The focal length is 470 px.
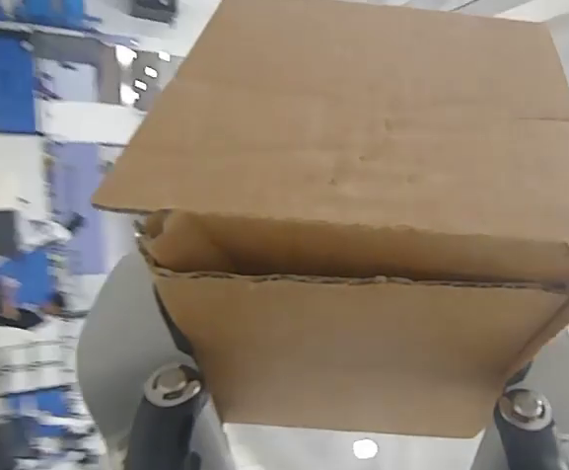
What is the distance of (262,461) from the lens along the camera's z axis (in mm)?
8651

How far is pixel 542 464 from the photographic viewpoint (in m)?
0.081

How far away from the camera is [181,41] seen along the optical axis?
26.040 ft

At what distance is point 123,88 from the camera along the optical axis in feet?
28.594

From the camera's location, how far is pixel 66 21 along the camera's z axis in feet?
22.725

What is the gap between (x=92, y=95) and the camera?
817.4 cm

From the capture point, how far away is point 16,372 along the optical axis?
669.8 cm

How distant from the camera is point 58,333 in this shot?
7.056 metres
